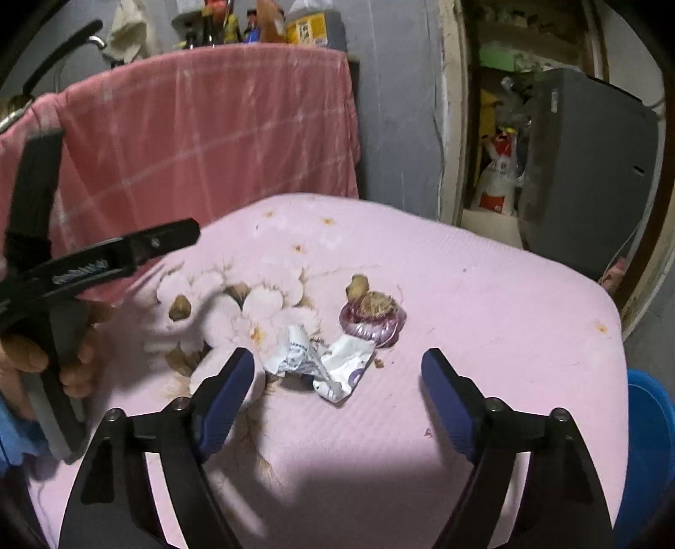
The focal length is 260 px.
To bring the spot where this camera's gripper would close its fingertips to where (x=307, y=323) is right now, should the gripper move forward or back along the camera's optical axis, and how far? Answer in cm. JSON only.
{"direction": "forward", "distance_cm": 3.8}

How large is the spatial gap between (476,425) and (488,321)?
107 millimetres

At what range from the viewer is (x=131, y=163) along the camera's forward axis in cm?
19.7

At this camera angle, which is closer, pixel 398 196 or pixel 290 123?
pixel 290 123

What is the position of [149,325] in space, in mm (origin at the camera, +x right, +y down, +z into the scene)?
(-146, 35, 164)

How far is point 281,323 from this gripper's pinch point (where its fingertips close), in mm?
52

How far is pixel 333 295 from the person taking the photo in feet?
0.616

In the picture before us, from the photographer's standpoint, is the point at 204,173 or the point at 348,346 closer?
the point at 348,346

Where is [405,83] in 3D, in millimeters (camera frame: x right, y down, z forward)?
(163, -456, 454)

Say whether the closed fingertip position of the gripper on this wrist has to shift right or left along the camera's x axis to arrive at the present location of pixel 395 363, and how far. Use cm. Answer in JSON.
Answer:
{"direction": "right", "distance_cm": 3.2}

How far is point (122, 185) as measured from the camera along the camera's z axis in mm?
198

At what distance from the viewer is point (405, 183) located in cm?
62.8

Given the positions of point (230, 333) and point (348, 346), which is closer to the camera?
point (348, 346)

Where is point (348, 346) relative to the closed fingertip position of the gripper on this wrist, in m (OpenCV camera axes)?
(0.006, -0.002, 0.007)

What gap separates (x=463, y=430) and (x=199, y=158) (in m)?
0.361

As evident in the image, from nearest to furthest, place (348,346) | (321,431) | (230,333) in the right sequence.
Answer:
(321,431), (348,346), (230,333)

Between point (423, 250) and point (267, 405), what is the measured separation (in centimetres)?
17.5

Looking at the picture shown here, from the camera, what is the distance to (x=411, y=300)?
0.173m

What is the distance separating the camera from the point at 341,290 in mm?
191

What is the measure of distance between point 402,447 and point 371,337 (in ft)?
0.224

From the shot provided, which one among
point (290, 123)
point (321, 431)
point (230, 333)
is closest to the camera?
point (321, 431)

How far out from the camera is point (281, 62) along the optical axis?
0.299 meters

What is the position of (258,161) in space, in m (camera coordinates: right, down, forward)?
(-0.117, -0.183, 0.356)

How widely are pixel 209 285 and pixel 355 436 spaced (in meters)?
0.159

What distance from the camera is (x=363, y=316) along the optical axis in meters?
0.156

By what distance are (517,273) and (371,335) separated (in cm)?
14.2

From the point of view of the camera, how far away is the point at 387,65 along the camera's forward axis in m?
0.441
